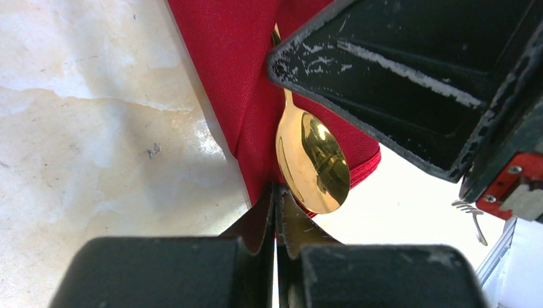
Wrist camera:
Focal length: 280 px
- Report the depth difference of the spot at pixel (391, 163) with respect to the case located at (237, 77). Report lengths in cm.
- 11.9 cm
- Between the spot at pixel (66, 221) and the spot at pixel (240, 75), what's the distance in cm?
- 8.6 cm
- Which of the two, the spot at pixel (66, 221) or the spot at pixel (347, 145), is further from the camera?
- The spot at pixel (347, 145)
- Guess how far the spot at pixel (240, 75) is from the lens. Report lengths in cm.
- 11.1 cm
